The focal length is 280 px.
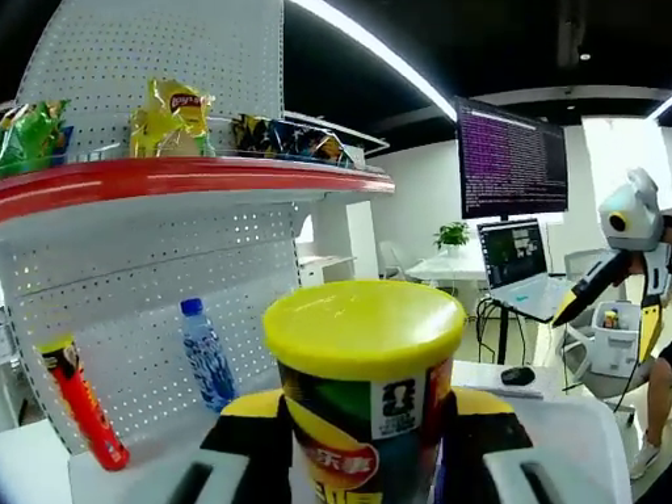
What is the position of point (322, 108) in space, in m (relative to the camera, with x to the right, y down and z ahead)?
(-0.243, -2.078, 3.635)

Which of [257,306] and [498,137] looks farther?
[498,137]

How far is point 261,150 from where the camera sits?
0.509 m

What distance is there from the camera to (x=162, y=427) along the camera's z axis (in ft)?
1.156

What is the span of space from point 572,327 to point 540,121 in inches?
37.52

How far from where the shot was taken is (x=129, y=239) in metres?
0.396

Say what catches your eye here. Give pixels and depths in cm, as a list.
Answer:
- tall chip can [364, 425]: 6.2 cm
- monitor [512, 156]: 70.8 cm

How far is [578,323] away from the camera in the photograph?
0.913m

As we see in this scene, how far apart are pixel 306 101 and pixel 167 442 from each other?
3.878 meters

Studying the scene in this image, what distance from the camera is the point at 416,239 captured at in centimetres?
475.2

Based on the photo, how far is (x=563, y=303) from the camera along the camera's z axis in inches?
9.56

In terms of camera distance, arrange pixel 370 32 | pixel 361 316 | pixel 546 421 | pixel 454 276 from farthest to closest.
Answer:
pixel 454 276, pixel 370 32, pixel 546 421, pixel 361 316

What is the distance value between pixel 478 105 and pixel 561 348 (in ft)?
3.994

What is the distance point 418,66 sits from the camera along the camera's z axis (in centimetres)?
260.9

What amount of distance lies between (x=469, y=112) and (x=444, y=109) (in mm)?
2855

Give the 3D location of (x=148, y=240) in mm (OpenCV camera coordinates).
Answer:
(-348, -22, 427)

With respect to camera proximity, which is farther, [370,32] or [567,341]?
[370,32]

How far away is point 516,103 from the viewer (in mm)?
2908
